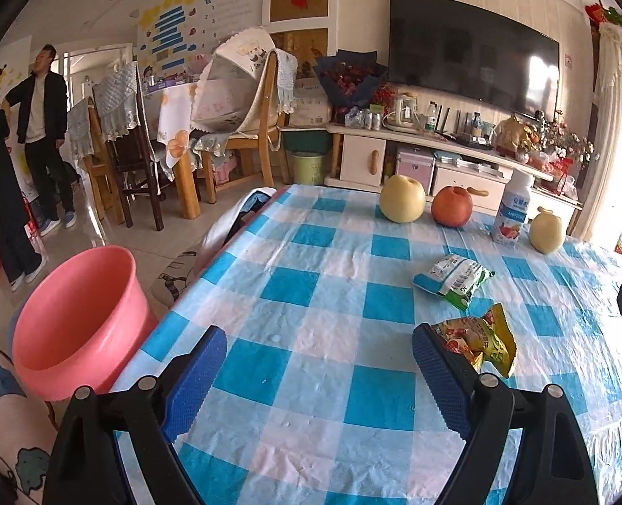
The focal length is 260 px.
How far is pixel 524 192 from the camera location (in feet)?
1.013

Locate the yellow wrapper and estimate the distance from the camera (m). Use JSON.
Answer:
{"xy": [480, 342], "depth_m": 0.179}

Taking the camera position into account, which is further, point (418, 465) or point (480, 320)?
point (480, 320)

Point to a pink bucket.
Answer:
(77,317)

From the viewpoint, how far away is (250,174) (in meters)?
1.895

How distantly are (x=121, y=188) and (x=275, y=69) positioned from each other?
1106mm

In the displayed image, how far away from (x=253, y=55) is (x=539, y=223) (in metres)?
1.370

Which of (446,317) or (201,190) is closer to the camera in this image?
(446,317)

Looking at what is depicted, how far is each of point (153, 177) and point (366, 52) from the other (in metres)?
1.447

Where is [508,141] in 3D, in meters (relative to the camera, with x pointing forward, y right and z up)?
(1.185, 1.245, 0.724)

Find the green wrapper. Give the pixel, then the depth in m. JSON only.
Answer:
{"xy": [455, 281], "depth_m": 0.262}

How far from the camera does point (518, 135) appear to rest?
1126mm

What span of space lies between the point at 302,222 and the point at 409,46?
1518 mm

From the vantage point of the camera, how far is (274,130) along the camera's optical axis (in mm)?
1476

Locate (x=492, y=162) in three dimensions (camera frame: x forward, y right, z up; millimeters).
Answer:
(1208, 1080, 548)

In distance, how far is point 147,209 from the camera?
1550 mm

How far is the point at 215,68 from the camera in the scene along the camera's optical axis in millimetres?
1021

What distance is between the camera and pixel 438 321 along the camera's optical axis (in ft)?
0.798

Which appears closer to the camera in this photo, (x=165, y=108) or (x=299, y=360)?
(x=299, y=360)

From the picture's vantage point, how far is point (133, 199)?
1712 mm
